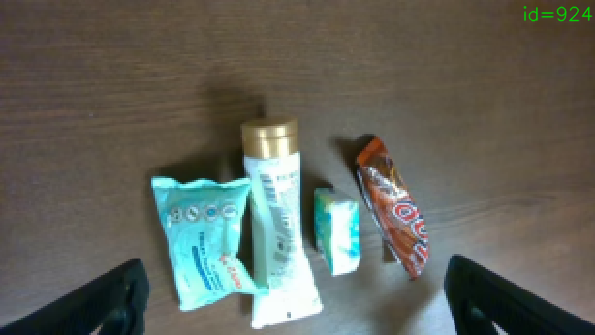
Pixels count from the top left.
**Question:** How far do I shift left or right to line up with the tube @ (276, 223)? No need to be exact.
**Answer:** Left 2 cm.

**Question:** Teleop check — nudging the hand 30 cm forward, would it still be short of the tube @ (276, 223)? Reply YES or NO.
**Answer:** NO.

